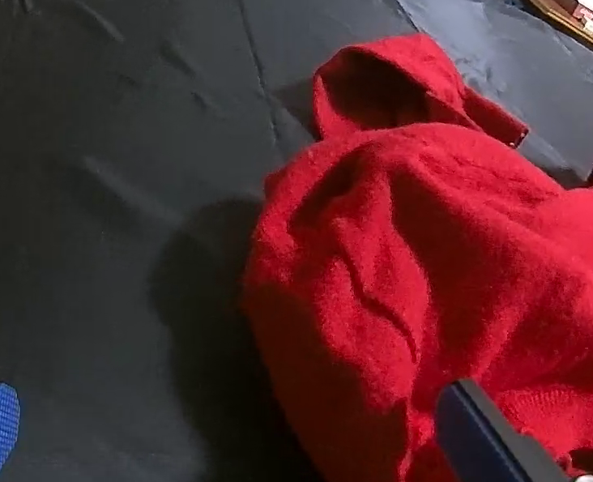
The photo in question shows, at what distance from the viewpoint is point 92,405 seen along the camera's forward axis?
14.1cm

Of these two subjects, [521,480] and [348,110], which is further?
[348,110]

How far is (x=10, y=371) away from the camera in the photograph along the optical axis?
136 mm

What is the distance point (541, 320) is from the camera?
13.2cm

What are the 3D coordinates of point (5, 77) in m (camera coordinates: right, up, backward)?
(-0.143, 0.083, -0.209)

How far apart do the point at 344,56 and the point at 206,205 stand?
0.120 m

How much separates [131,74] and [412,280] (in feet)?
0.601

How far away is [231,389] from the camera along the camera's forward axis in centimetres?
16.1

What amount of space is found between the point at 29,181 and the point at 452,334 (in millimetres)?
166

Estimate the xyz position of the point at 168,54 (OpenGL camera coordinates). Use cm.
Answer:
(-7.0, 10.5, -26.1)

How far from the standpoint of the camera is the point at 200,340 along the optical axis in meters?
0.168

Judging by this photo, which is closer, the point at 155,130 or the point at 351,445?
the point at 351,445

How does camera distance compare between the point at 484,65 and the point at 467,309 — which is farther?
the point at 484,65

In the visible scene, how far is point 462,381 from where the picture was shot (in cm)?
10.6

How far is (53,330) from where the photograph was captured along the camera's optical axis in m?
0.150

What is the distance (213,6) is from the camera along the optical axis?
31.1 cm

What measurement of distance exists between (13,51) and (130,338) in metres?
0.176

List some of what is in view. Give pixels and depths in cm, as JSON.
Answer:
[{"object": "crumpled red knit sweater", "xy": [503, 286], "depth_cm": 13.1}]
